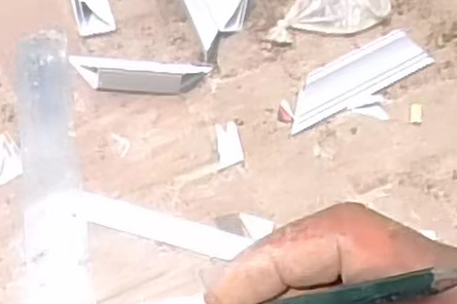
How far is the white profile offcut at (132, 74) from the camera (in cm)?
84.9
